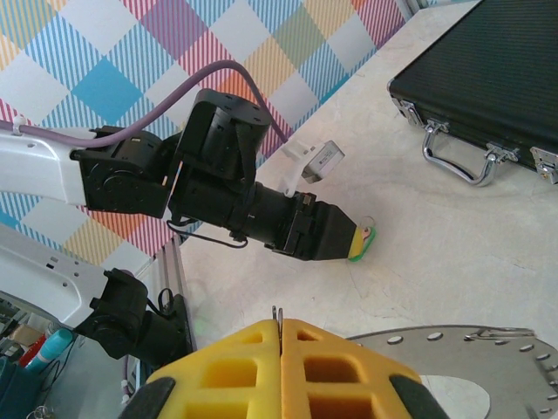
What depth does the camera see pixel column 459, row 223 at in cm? It's roughly 33.8 cm from the lens.
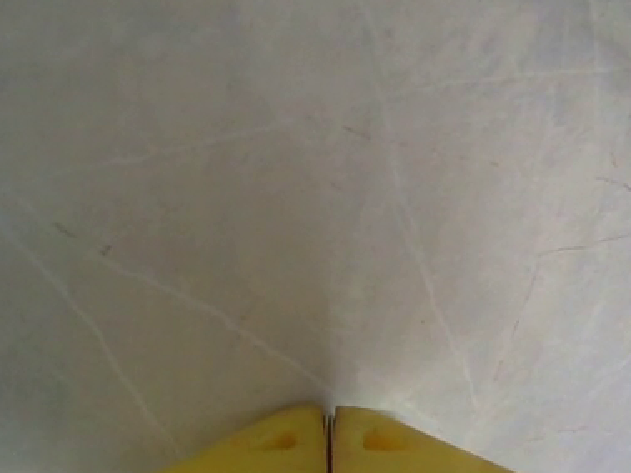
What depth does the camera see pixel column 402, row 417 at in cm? It's roughly 10.6 cm from the lens.
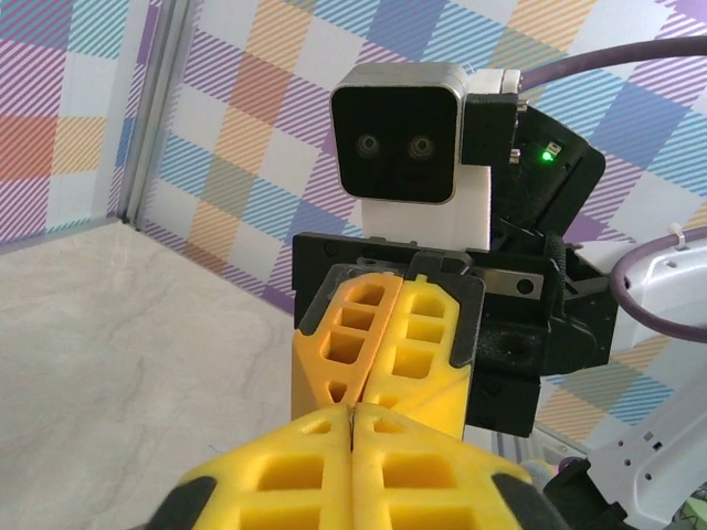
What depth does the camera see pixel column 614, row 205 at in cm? It's roughly 62.0 cm from the lens.
